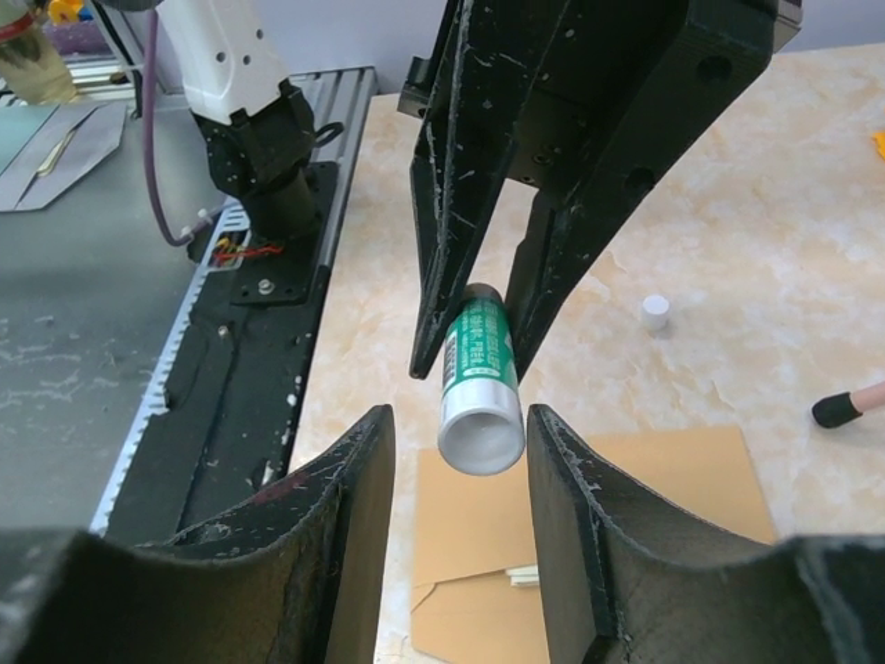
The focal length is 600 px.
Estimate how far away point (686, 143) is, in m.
0.145
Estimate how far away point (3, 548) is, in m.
0.033
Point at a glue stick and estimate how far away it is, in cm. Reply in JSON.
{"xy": [483, 435], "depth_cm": 13.3}
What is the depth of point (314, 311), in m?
0.516
